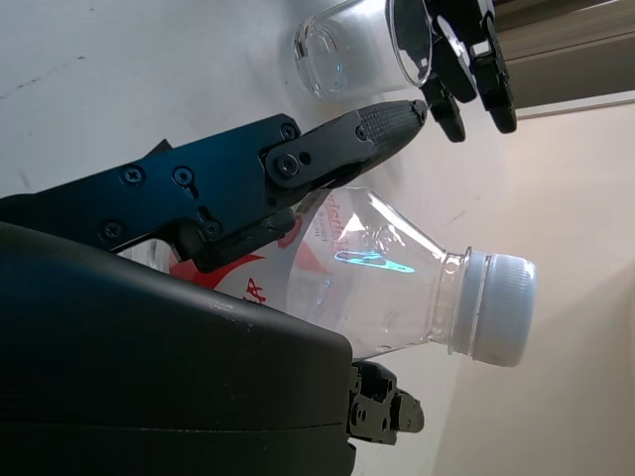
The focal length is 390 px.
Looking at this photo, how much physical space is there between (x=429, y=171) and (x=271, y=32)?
12.45 inches

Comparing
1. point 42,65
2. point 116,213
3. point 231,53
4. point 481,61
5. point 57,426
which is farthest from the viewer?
point 481,61

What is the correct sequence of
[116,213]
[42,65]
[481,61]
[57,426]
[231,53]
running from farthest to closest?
[481,61] > [231,53] > [42,65] > [116,213] > [57,426]

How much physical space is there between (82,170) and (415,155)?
0.395 meters

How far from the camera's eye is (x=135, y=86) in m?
0.201

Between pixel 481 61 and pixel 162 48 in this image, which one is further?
pixel 481 61

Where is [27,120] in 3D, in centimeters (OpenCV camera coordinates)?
(-12.7, -5.0, 16.4)

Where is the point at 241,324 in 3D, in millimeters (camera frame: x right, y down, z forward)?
(-14, 14, 66)

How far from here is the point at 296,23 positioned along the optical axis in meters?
0.299

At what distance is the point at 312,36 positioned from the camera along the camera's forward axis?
286 mm

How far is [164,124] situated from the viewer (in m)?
0.214

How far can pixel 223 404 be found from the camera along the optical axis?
0.062m

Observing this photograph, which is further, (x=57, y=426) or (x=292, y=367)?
(x=292, y=367)

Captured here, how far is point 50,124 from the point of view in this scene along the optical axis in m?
0.170

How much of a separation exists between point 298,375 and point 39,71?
180mm

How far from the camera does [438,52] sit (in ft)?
1.071

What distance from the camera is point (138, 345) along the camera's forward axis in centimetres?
5.4

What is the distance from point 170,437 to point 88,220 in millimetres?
39

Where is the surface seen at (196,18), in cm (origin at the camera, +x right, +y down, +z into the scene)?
(-7.6, -13.1, 22.9)

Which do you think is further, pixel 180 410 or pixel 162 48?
pixel 162 48

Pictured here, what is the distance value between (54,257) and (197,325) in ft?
0.071

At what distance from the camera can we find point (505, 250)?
0.824 metres

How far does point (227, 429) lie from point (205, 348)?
0.014 m
